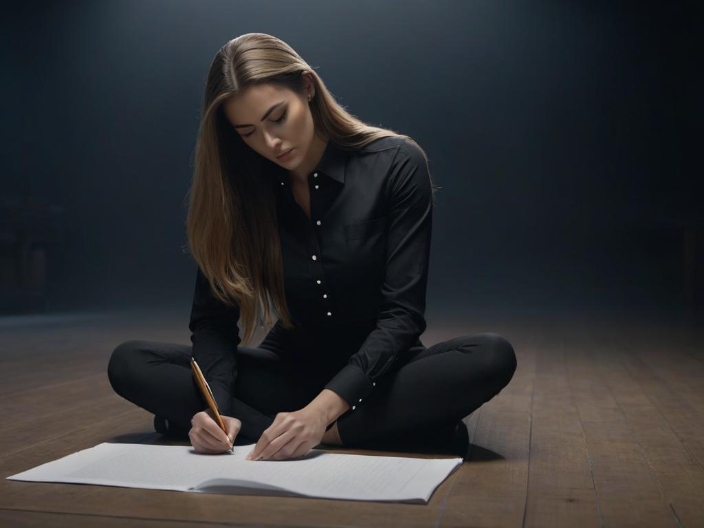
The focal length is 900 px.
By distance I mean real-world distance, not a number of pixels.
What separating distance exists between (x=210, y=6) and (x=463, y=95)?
2.37 meters

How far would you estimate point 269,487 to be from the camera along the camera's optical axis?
124 cm

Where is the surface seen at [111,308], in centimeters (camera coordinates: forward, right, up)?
(596, -161, -30)

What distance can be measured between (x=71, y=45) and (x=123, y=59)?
1.52 ft

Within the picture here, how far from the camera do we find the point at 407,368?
1595mm

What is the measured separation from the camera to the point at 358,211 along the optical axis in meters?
1.67

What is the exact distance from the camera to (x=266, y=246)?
1695mm

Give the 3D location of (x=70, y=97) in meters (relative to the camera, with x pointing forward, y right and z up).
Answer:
(7.86, -2.49, 1.47)

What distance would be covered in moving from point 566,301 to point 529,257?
112cm

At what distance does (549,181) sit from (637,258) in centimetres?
97

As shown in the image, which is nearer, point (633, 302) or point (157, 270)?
point (633, 302)

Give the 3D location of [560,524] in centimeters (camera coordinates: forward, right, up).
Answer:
(117, 27, -33)

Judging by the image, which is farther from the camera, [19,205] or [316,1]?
[316,1]

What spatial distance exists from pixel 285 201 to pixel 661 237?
642cm

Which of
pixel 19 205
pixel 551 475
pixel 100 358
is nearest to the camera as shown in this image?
pixel 551 475

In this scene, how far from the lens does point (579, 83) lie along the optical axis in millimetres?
7586

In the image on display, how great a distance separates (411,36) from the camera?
7745mm

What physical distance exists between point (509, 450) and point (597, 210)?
6301 mm

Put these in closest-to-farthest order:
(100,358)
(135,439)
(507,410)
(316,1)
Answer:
(135,439) → (507,410) → (100,358) → (316,1)

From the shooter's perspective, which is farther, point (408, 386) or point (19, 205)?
point (19, 205)

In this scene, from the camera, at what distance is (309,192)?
168 centimetres

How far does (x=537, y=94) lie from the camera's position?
302 inches

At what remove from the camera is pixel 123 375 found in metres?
1.68
